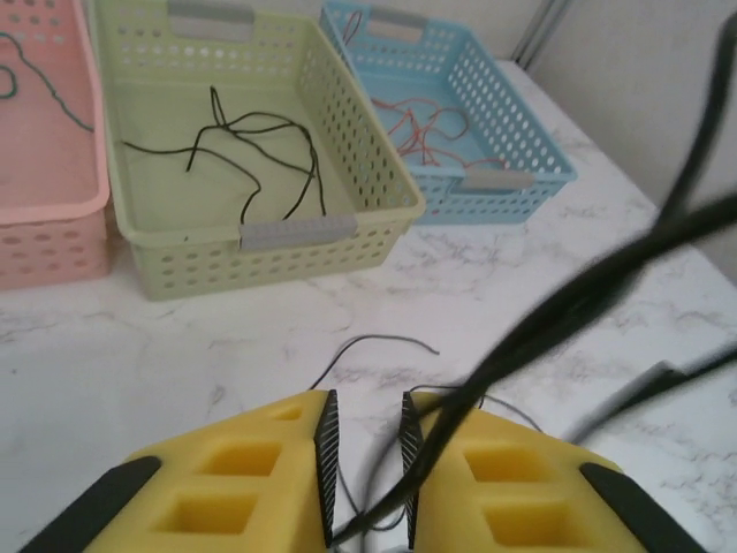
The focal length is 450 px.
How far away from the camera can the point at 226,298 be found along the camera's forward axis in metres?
0.339

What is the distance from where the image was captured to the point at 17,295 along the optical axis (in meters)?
0.293

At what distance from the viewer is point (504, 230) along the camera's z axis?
19.47 inches

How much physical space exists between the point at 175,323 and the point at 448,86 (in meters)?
0.496

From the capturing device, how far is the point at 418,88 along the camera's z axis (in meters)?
0.615

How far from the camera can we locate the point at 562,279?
1.562 ft

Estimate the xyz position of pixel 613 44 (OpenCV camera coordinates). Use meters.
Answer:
(0.396, -0.371, 0.713)

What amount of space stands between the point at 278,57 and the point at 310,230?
292 millimetres

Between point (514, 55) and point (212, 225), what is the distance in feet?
2.356

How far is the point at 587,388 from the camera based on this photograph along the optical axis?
39.7cm

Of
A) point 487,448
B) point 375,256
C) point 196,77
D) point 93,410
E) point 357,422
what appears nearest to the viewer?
point 487,448

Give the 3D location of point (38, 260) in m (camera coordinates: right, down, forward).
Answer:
(-0.202, -0.009, 0.274)

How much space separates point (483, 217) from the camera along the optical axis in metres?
0.472

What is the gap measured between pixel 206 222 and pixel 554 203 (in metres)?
0.416

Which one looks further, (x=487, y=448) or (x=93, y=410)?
(x=93, y=410)

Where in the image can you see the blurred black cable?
(553,317)

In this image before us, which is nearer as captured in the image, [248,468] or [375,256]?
[248,468]

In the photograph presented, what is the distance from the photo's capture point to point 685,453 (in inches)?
15.26
